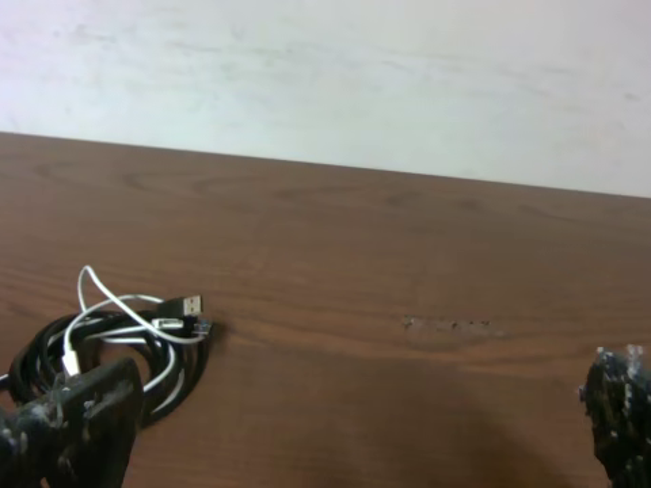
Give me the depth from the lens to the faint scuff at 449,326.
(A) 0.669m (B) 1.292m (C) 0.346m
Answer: (C) 0.346m
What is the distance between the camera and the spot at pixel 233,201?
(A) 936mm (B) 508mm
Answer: (B) 508mm
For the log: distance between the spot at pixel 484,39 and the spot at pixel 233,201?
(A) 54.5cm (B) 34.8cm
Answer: (B) 34.8cm
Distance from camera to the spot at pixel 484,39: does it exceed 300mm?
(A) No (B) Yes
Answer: (B) Yes
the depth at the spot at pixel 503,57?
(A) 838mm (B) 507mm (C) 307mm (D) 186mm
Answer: (B) 507mm
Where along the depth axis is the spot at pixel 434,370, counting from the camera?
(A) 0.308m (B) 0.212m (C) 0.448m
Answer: (A) 0.308m
